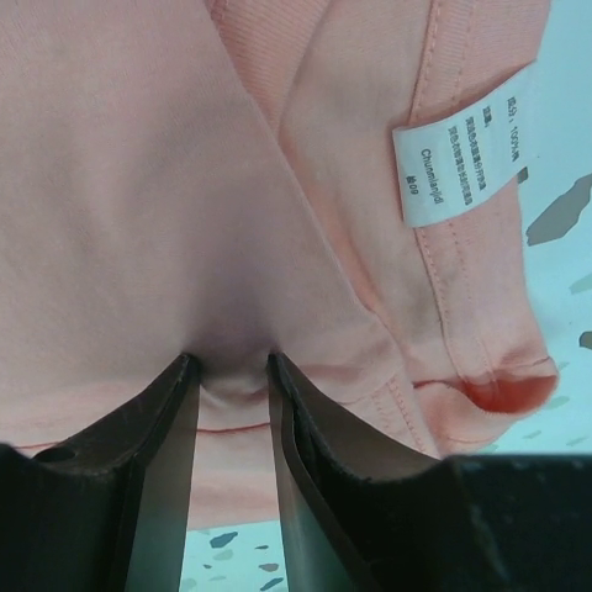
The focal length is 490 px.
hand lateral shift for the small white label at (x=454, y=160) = Right 5.4 cm
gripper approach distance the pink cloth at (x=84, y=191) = 0.9 cm
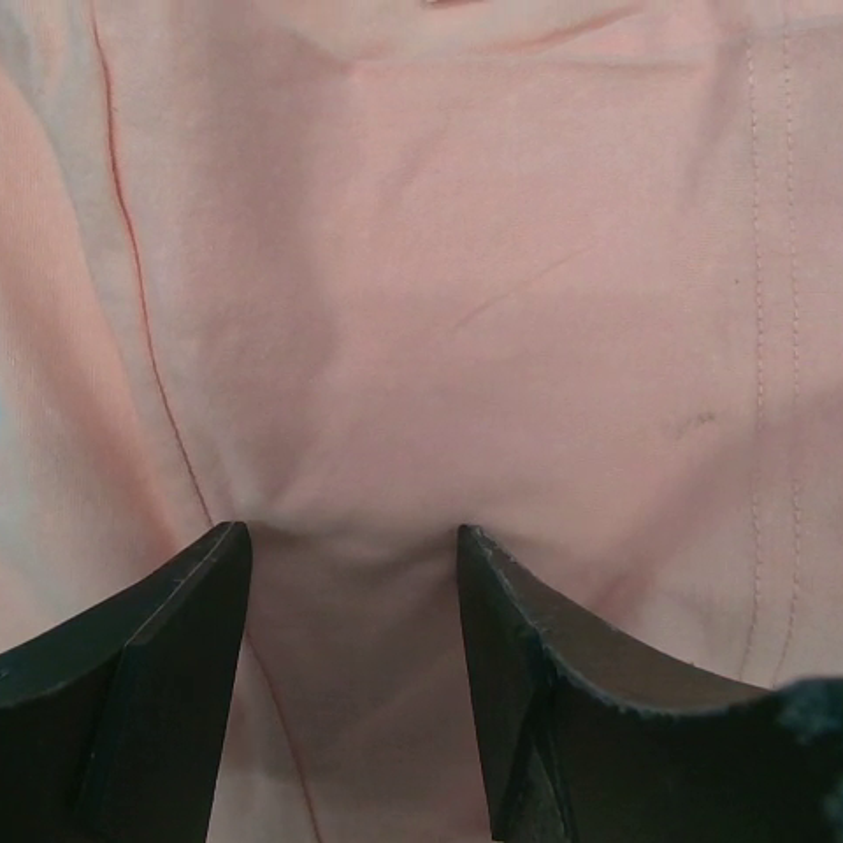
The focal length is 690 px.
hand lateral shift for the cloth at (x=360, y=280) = Right 0.2 cm
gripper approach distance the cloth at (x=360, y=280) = 5.2 cm
